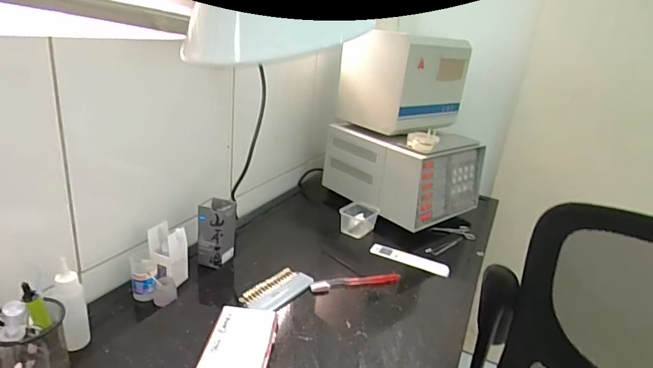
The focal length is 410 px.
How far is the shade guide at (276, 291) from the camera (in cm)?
77.3
